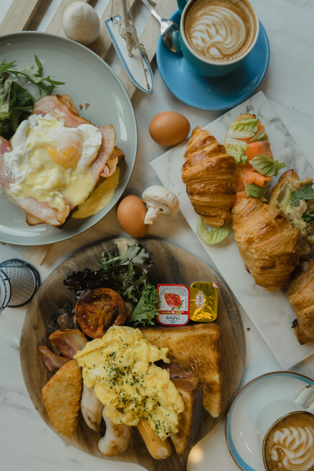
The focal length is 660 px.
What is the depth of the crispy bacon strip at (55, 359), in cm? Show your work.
Opposite edges: (38, 346), (66, 362)
Real span: about 4.3 cm
Span in the image = sqrt((66 - 38)^2 + (362 - 346)^2) = 32 px
Depth = focal length * real span / span in the image = 660 * 4.3 / 32 = 88.7 cm
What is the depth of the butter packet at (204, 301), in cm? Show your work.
Opposite edges: (204, 282), (204, 322)
Real span: about 5.2 cm
Span in the image = 322 - 282 = 40 px
Depth = focal length * real span / span in the image = 660 * 5.2 / 40 = 85.8 cm
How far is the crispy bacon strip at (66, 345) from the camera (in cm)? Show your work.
Opposite edges: (50, 334), (72, 358)
Real span: about 4.2 cm
Span in the image = sqrt((72 - 50)^2 + (358 - 334)^2) = 33 px
Depth = focal length * real span / span in the image = 660 * 4.2 / 33 = 84.0 cm
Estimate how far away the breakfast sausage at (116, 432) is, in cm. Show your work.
Opposite edges: (106, 409), (101, 452)
Real span: about 5.5 cm
Span in the image = sqrt((106 - 101)^2 + (452 - 409)^2) = 43 px
Depth = focal length * real span / span in the image = 660 * 5.5 / 43 = 84.4 cm
